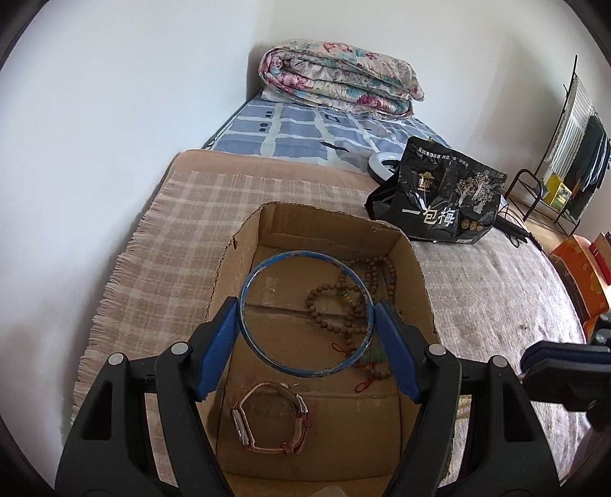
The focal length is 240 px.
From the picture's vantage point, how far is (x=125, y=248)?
248 mm

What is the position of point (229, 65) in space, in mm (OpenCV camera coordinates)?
(-228, -518, 528)

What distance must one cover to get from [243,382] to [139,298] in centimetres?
13.7

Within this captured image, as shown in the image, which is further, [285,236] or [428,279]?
[428,279]

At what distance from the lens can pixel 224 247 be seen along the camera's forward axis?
0.878 ft

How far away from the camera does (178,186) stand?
0.325 metres

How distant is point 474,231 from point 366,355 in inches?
11.71

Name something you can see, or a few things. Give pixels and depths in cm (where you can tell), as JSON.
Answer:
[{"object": "pink watch", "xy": [269, 423], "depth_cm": 14.2}, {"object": "folded floral quilt", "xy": [340, 80], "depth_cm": 82.3}, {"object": "checked blanket", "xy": [172, 245], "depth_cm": 25.2}, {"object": "open cardboard box", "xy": [244, 245], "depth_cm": 22.0}, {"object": "blue bangle", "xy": [306, 314]}, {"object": "clothes rack", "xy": [565, 153]}]

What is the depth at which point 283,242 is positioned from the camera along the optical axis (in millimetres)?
267

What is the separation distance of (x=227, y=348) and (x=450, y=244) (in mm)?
387

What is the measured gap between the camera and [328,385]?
174mm

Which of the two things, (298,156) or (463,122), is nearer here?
(298,156)

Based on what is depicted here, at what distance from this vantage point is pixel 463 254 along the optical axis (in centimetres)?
34.0

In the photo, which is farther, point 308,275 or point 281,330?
point 308,275

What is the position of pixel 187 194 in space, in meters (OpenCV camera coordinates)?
(-0.181, -0.070, 0.320)

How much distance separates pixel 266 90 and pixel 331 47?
1.084 feet

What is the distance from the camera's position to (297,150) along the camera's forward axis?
51.8 cm

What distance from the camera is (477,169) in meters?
0.273
